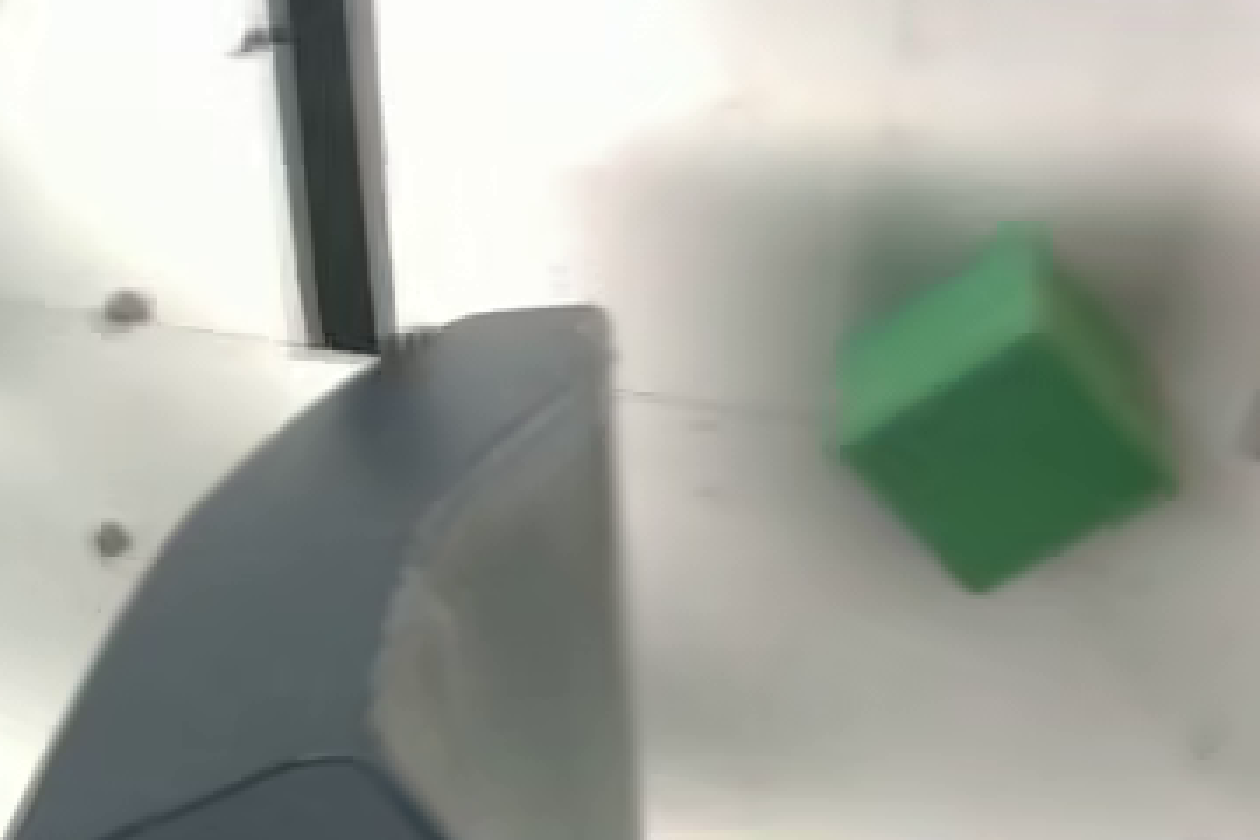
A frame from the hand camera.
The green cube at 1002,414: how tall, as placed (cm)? 4 cm
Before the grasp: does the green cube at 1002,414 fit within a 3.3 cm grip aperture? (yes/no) no
